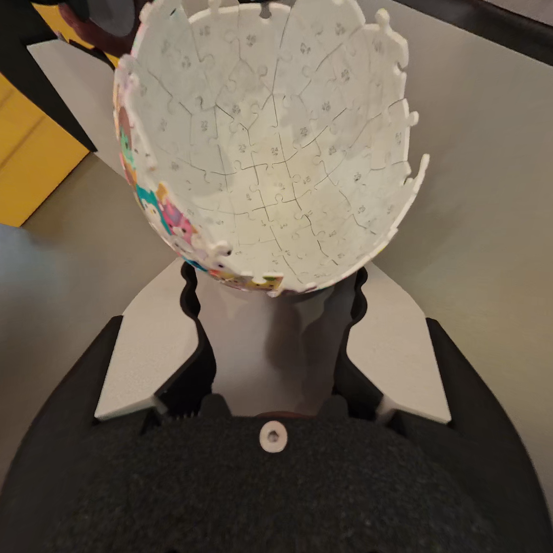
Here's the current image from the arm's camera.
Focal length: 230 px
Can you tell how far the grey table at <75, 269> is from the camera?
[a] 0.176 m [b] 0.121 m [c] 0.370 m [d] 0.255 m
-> [d]
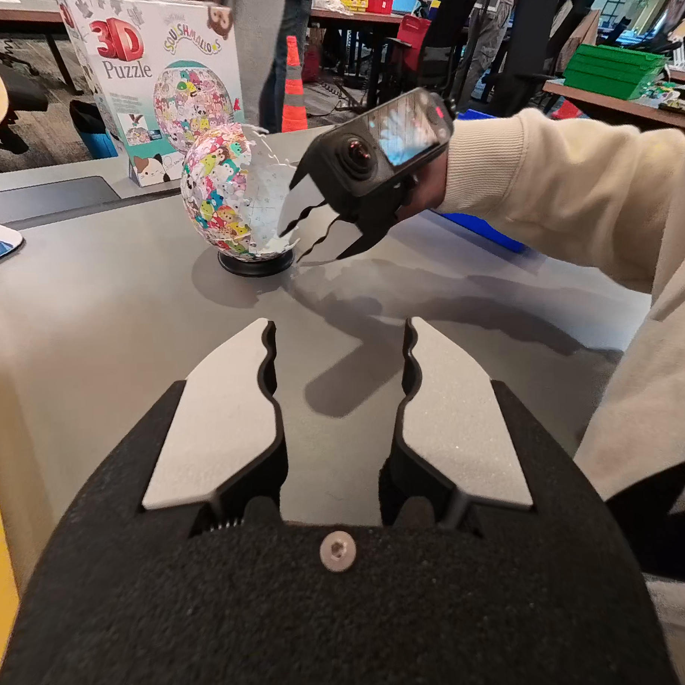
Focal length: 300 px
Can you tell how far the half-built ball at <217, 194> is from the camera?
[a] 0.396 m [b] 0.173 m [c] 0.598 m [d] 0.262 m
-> [d]
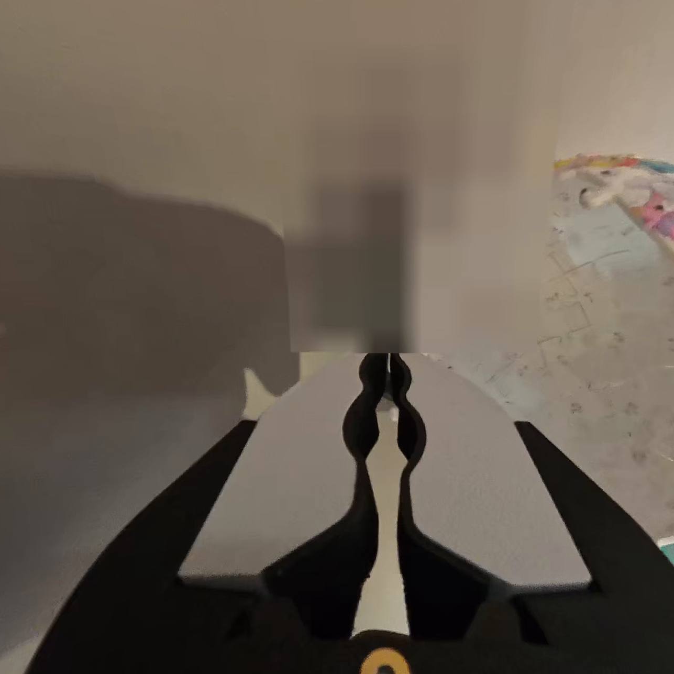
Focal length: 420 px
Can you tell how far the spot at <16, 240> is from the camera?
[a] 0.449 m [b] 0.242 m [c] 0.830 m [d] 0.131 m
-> [d]
